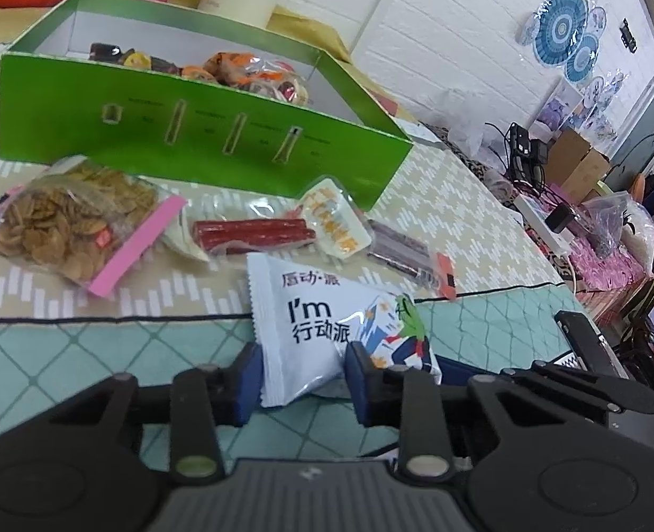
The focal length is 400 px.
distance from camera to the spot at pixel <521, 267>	395 mm.
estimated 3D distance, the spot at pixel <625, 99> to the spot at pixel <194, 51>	2084 mm.
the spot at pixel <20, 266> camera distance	140 mm.
